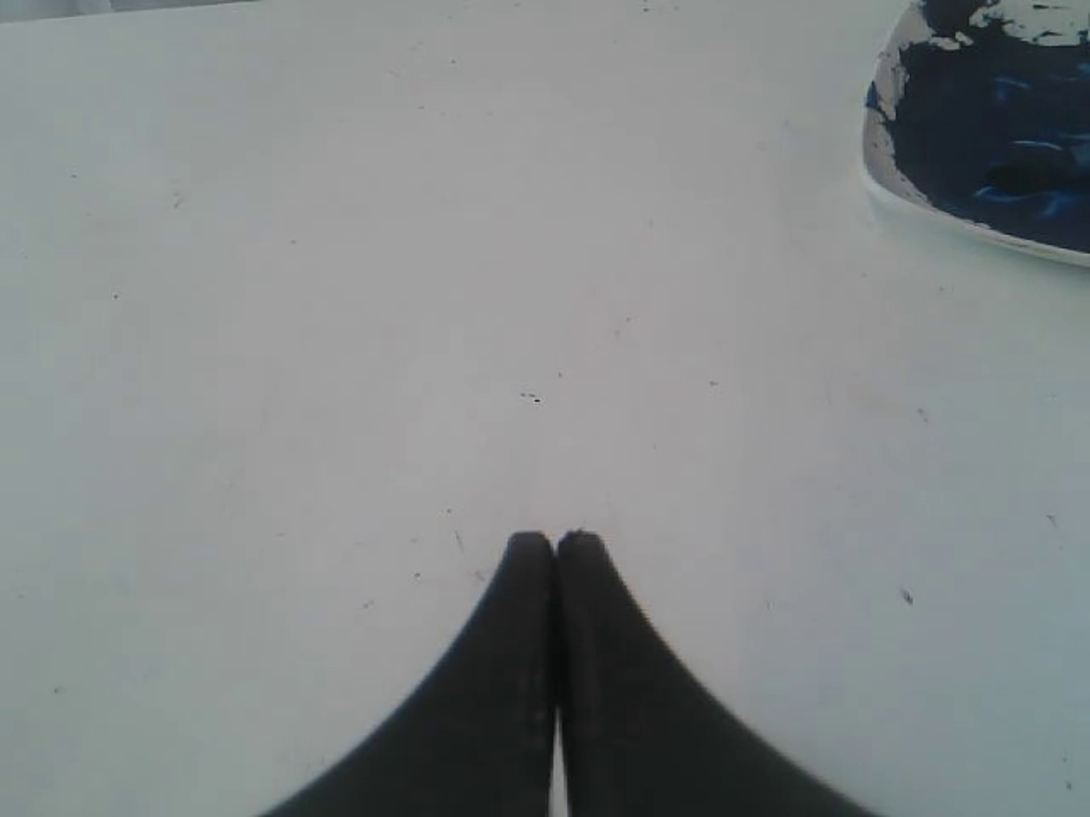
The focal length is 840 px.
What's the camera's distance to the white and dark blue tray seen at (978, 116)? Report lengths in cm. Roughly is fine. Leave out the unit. 44
